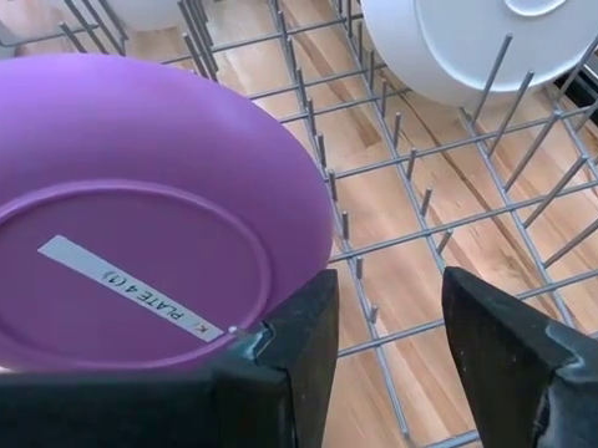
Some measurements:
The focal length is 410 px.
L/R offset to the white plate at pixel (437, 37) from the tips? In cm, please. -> 4.3 right
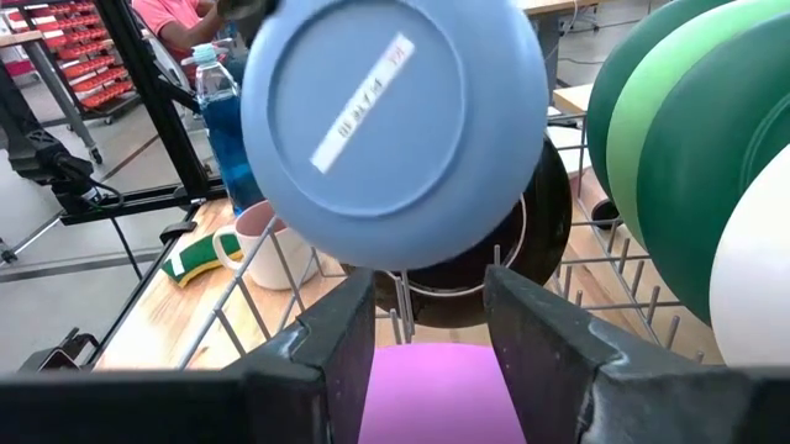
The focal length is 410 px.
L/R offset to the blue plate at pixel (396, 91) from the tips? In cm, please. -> 1.1 left
